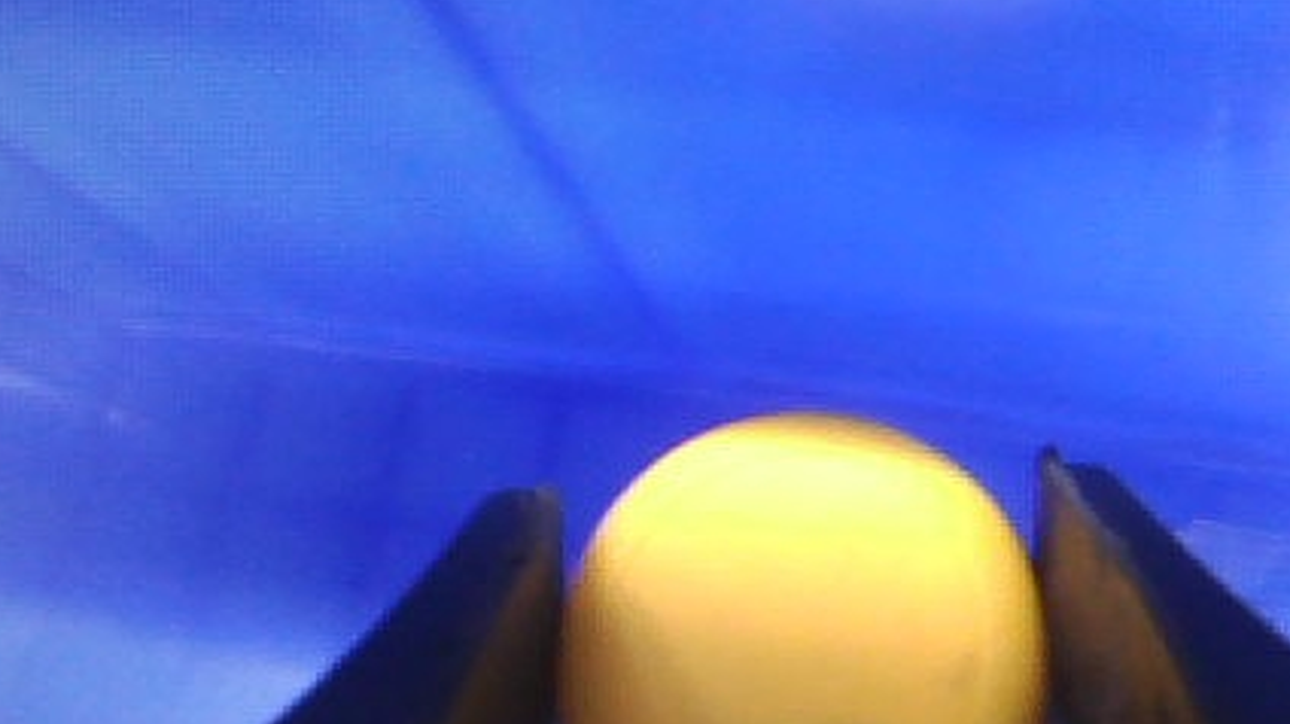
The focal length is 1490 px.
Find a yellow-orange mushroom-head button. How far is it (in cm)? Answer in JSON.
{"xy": [801, 622], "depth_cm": 9.6}
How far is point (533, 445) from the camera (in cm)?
19.8
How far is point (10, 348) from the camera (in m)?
0.210
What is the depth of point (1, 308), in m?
0.209
